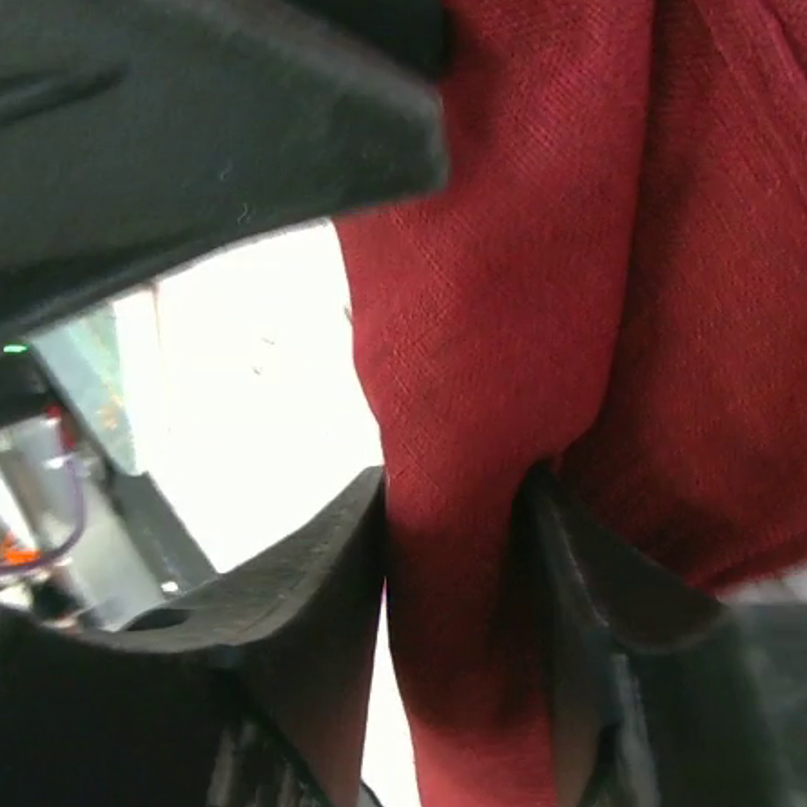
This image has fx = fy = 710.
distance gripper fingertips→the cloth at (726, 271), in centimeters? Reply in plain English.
Something like 7.2 centimetres.
